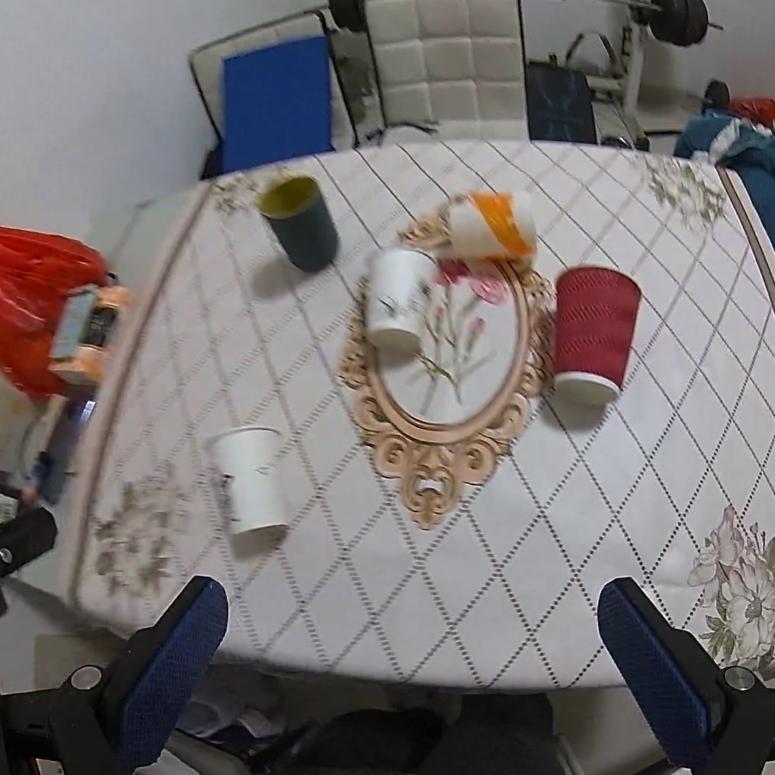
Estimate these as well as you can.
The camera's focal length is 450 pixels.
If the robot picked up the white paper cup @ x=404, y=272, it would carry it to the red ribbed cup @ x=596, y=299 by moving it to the right in the frame.
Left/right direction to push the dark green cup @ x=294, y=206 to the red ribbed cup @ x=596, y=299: right.
